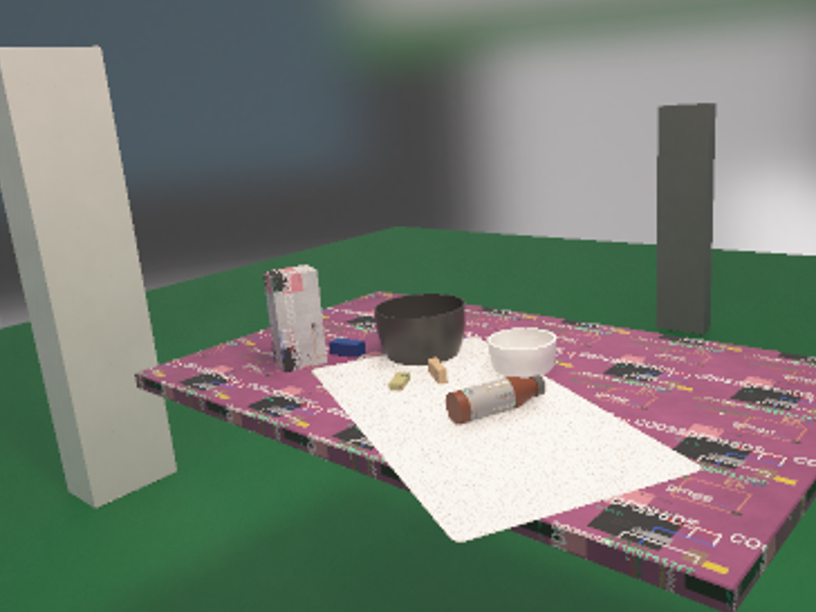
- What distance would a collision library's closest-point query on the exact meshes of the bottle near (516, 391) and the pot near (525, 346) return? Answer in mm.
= 71
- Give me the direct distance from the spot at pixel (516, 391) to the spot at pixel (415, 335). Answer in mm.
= 253
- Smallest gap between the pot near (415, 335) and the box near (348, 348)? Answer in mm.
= 33
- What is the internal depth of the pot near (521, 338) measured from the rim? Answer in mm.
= 42
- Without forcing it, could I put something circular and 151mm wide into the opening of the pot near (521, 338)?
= No
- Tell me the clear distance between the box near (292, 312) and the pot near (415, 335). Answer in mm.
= 91
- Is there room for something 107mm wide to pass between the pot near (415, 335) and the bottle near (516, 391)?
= Yes
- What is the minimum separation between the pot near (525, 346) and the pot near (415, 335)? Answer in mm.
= 61
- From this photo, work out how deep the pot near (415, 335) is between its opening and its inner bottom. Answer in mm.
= 85
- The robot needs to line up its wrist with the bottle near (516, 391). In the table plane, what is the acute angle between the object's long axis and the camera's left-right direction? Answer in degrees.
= 26
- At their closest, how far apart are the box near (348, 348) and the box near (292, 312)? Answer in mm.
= 20
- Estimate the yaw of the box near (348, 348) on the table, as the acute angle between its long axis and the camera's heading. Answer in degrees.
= 57
